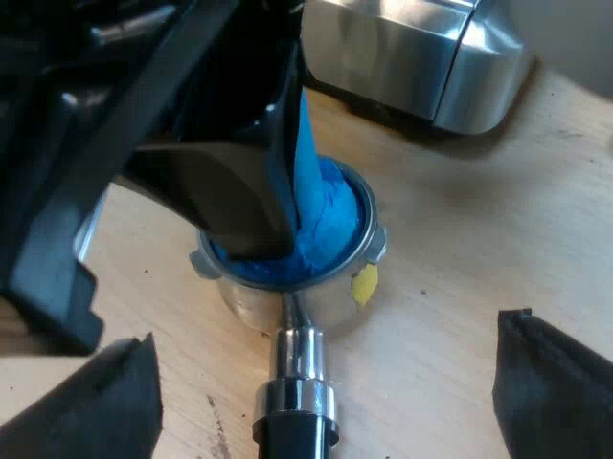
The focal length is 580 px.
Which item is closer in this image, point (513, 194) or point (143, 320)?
point (143, 320)

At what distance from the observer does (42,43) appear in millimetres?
97

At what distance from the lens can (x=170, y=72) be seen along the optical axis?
0.095m

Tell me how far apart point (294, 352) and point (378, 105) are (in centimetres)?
12.3

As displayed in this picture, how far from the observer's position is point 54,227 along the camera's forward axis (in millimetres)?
83

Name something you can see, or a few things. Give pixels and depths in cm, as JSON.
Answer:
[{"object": "espresso machine", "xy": [421, 57], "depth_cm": 22.7}]

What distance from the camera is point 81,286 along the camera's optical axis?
0.089m

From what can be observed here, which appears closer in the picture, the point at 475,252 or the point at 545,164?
the point at 475,252

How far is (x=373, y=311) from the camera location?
21.5cm

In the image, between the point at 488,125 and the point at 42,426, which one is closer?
the point at 42,426

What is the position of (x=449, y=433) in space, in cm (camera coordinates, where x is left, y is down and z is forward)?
(-4.3, 6.3, 19.0)

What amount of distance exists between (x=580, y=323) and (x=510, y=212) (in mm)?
52

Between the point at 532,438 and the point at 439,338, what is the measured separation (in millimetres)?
113

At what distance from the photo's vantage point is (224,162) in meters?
0.117

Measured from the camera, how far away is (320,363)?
0.188 meters

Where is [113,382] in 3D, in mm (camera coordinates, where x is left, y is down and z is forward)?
(30, 21, 89)

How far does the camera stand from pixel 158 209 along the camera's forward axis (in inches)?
9.62

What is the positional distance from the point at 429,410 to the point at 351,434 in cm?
2.7
